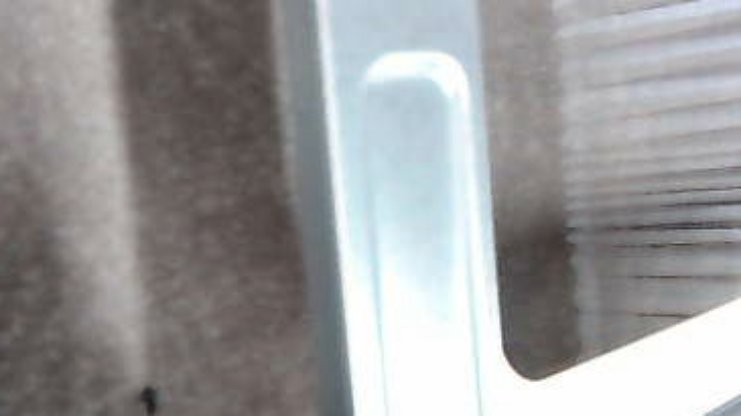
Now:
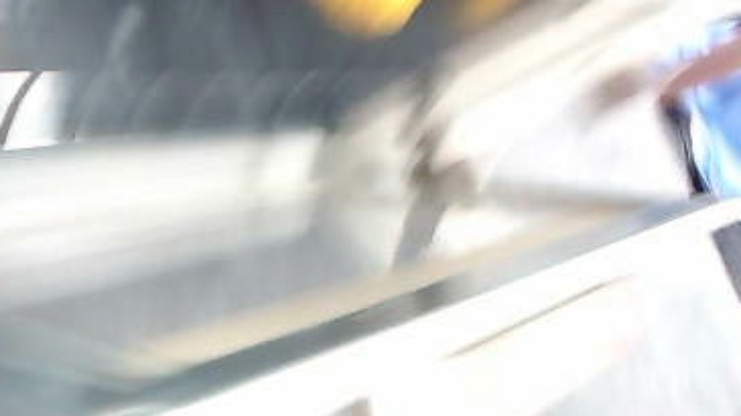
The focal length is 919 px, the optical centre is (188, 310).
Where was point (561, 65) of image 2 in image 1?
out of view
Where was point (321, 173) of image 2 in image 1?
out of view
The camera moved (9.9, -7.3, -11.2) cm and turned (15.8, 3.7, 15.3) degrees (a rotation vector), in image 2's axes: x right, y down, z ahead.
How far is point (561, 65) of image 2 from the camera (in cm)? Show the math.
Match in image 1: out of view, so can't triangulate
Depth by eye ≈ 34.1 cm
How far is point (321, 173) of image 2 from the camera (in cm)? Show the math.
Match in image 1: out of view, so can't triangulate
Depth by eye ≈ 46.2 cm
